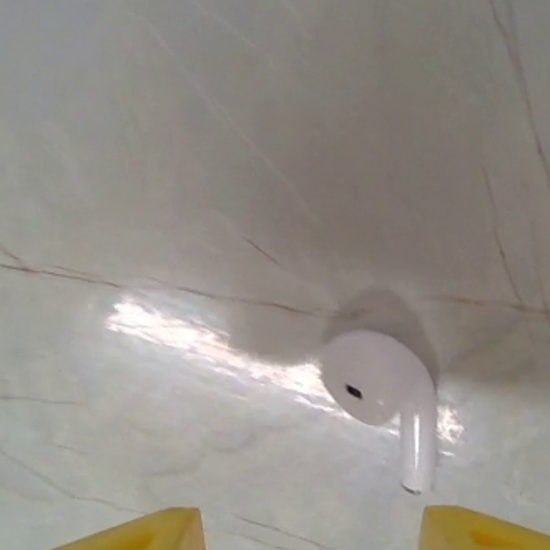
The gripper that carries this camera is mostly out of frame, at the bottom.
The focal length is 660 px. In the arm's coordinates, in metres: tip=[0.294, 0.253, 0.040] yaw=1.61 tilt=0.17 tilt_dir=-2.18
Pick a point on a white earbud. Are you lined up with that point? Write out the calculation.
White earbud: at (376, 379)
Where the gripper would land: (330, 430)
Offset right in the image ≈ 0.008 m
Offset up in the image ≈ 0.011 m
Image right, in the arm's axes = (cos(yaw), sin(yaw)) = (cos(1.61), sin(1.61)) = (-0.039, 0.999)
Image up, in the arm's axes = (-sin(yaw), cos(yaw)) = (-0.999, -0.039)
Move = offset right · image right + offset up · image up = 0.008 · (-0.039, 0.999) + 0.011 · (-0.999, -0.039) = (-0.011, 0.008) m
Goal = tip + move = (0.294, 0.253) + (-0.011, 0.008) = (0.283, 0.261) m
Distance to move = √((-0.011)² + 0.008²) = 0.014 m
Lined up (within 0.02 m)? 0.014 < 0.02, so yes
